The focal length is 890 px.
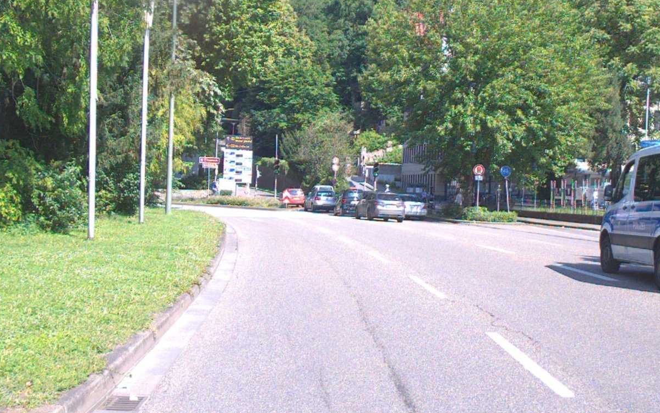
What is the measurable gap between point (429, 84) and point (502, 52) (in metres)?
4.33

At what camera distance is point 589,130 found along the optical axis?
52.8 meters

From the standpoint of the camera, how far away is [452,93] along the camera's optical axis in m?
48.9

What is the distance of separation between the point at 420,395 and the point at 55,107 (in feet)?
59.7

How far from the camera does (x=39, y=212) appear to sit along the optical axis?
21348mm

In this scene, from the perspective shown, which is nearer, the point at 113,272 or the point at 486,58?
the point at 113,272

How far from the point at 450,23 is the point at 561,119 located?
791cm

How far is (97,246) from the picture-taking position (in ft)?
60.0

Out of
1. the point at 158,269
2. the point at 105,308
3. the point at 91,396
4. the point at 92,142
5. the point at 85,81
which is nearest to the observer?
the point at 91,396

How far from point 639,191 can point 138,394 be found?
1146 cm

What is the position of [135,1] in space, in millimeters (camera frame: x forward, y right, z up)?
(21505, -4716, 4718)

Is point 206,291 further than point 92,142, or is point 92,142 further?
point 92,142

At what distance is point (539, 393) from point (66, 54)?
1841cm

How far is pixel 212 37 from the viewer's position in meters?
79.1

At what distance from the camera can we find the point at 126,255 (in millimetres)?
15831

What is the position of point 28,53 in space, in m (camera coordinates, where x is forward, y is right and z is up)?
(17.34, -5.86, 2.84)

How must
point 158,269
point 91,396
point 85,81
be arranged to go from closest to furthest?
point 91,396 → point 158,269 → point 85,81

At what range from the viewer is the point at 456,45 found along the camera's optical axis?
45.9m

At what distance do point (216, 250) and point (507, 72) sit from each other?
35296 millimetres

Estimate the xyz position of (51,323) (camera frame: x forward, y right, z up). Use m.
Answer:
(8.21, -2.55, -1.02)

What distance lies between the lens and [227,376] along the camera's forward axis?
7314mm

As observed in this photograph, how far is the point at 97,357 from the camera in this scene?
22.8 ft

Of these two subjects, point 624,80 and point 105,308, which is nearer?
point 105,308
